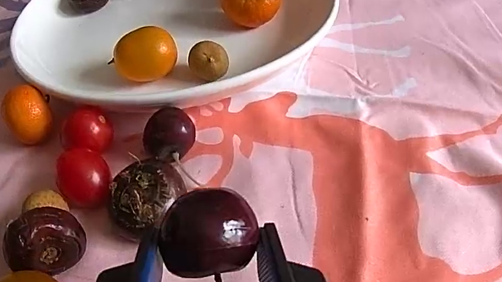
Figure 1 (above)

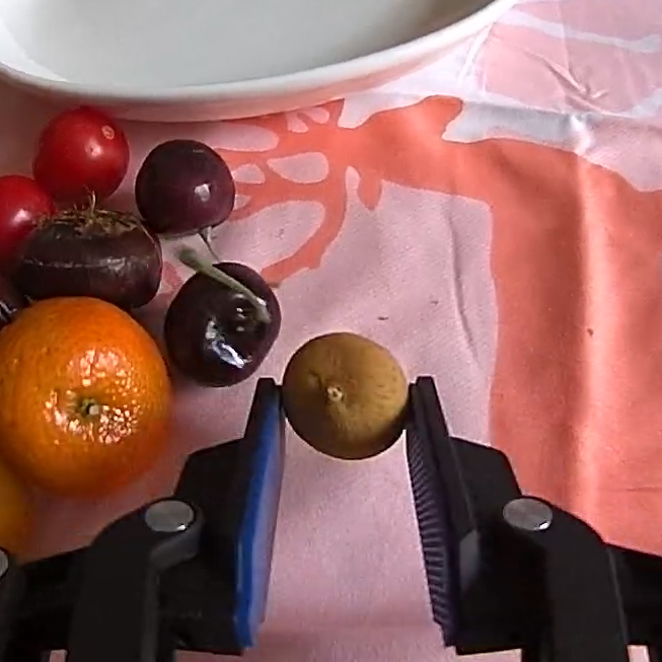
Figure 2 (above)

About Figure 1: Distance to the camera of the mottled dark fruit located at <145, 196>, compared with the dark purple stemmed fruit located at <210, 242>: farther.
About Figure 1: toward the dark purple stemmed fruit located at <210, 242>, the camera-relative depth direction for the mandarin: closer
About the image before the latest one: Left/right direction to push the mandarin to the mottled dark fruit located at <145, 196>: right.
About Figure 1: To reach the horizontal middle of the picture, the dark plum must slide right.
